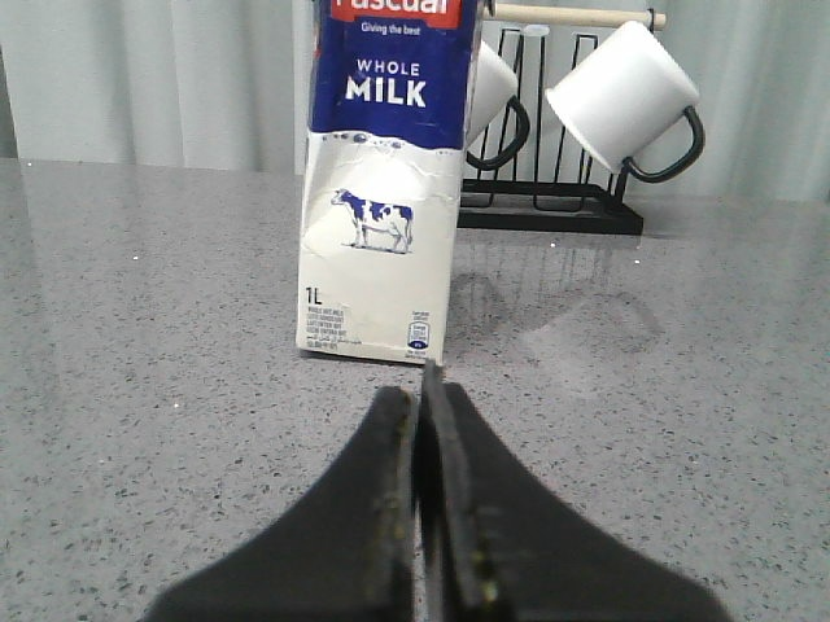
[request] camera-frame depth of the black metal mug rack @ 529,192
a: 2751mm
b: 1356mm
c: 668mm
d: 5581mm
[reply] c: 668mm
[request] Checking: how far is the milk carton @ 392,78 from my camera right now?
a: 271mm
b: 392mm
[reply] a: 271mm
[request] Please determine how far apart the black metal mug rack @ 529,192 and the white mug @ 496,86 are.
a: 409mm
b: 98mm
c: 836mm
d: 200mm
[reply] d: 200mm
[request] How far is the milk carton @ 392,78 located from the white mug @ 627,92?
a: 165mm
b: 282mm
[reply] b: 282mm
